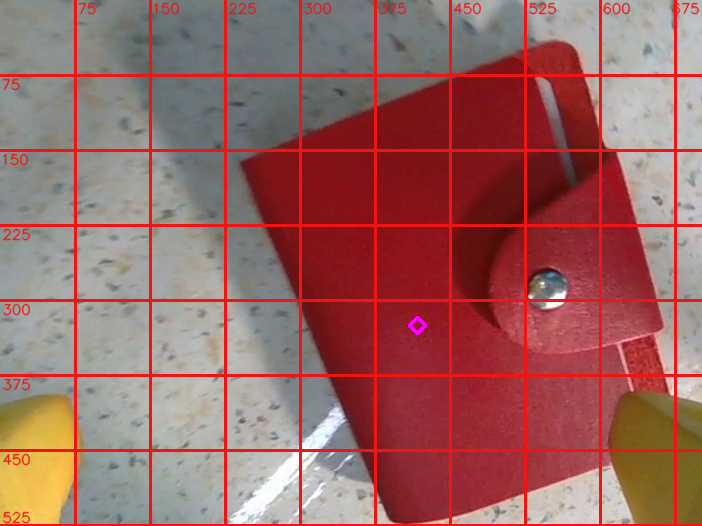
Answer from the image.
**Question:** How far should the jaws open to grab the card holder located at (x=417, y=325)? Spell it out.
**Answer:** Eight centimetres

